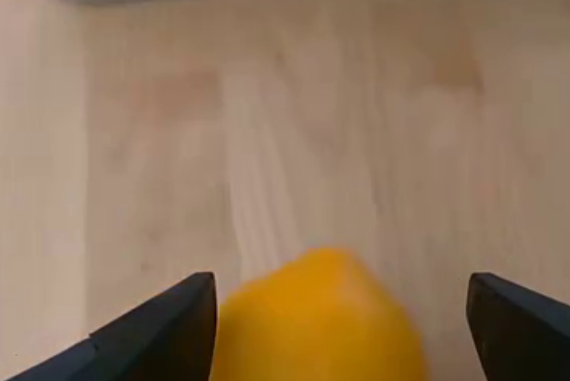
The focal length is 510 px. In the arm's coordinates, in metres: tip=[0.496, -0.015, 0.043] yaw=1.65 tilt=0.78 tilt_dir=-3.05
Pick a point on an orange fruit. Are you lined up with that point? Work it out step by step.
Orange fruit: pixel (311, 377)
Spot straight below the gripper: (345, 308)
Gap right in the picture ~ -0.007 m
Gap up in the picture ~ -0.014 m
Picture right, in the arm's axes = (cos(yaw), sin(yaw)) = (cos(1.65), sin(1.65)) = (-0.079, 0.997)
Picture up, in the arm's axes = (-sin(yaw), cos(yaw)) = (-0.997, -0.079)
Move = gap right * picture right + gap up * picture up = -0.007 * (-0.079, 0.997) + (-0.014) * (-0.997, -0.079) = (0.015, -0.006) m
Goal = tip + move = (0.496, -0.015) + (0.015, -0.006) = (0.511, -0.021) m
Distance to move = sqrt(0.015**2 + (-0.006)**2) = 0.016 m
Lined up (within 0.02 m)? 0.016 < 0.02, so yes
